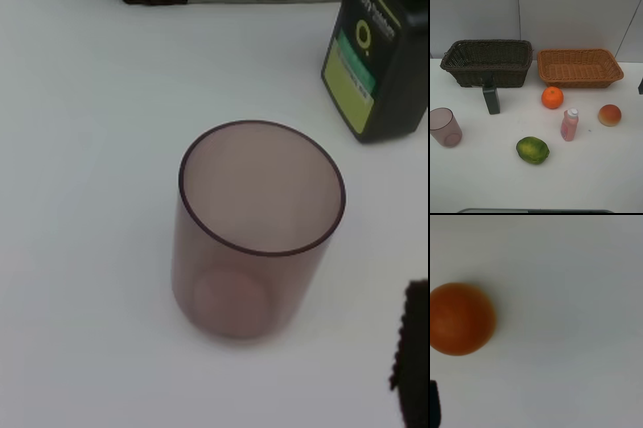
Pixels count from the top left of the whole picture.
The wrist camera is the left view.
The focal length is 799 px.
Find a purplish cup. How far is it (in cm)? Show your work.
Pixel: (261, 230)
Endpoints: (250, 340), (267, 122)
Span in pixels = sqrt((267 - 250)^2 + (340 - 122)^2) = 219 px
True span: about 10.2 cm
Distance = focal length * true span / span in pixels = 799 * 10.2 / 219 = 37.2 cm
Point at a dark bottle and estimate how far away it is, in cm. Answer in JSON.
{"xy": [396, 58], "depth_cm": 40.5}
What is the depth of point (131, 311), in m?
0.389
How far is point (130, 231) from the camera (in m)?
0.419
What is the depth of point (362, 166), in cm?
45.4
